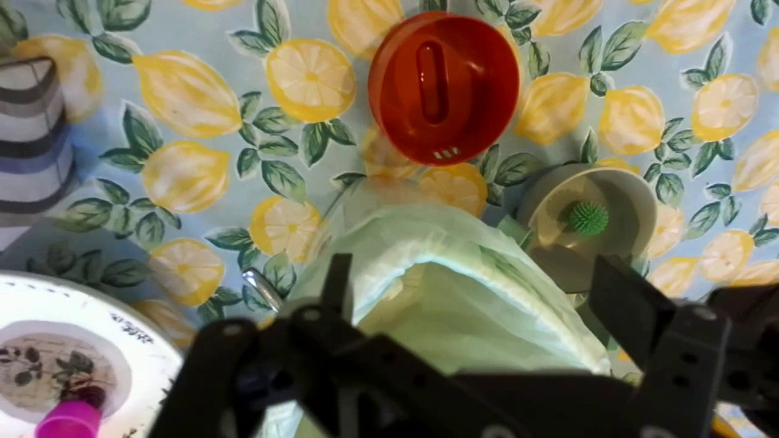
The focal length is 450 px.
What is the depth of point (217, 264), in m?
0.472
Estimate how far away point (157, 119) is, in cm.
39.8
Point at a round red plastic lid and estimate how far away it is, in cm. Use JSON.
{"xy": [445, 91], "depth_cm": 42.0}
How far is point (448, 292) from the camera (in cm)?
41.8
